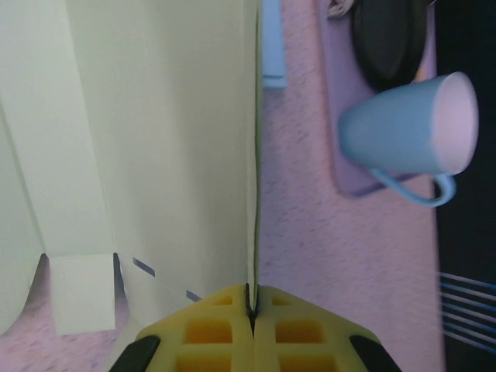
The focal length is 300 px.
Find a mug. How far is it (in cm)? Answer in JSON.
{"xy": [417, 127], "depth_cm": 23.9}
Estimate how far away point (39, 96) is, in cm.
15.8
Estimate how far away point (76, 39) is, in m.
0.154
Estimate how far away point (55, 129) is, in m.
0.164
